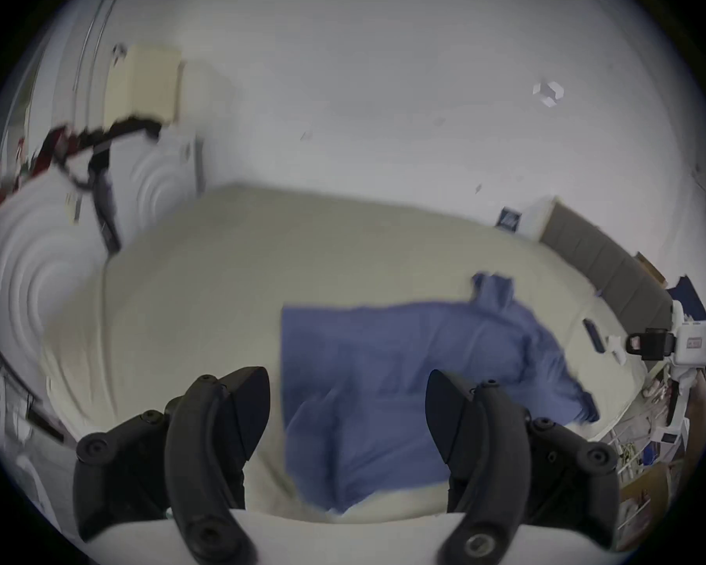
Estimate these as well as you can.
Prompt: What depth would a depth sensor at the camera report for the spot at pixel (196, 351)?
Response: 0.310 meters

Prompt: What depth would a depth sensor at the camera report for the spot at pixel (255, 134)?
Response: 0.926 meters

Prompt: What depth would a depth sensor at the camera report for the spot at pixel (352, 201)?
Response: 1.095 meters

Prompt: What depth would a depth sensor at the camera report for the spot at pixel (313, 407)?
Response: 0.284 meters

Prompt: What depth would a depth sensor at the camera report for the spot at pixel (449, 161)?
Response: 0.991 meters

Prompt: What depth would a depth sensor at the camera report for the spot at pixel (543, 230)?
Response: 1.140 meters

